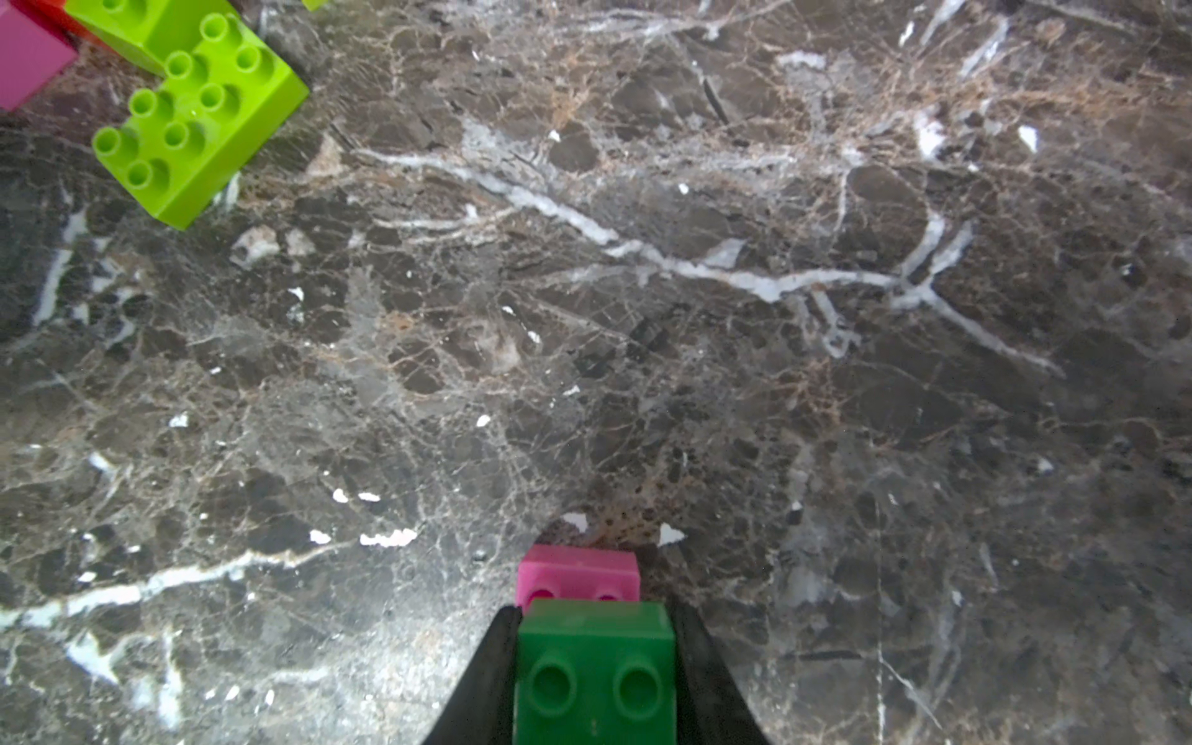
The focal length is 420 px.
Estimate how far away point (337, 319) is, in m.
0.138
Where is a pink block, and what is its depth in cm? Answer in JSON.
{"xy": [565, 572], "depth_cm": 10.7}
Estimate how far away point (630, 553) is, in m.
0.121
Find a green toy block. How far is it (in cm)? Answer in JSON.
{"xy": [230, 94], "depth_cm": 13.4}
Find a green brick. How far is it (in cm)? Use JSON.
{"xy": [146, 29], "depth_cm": 13.0}
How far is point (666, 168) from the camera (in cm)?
13.8
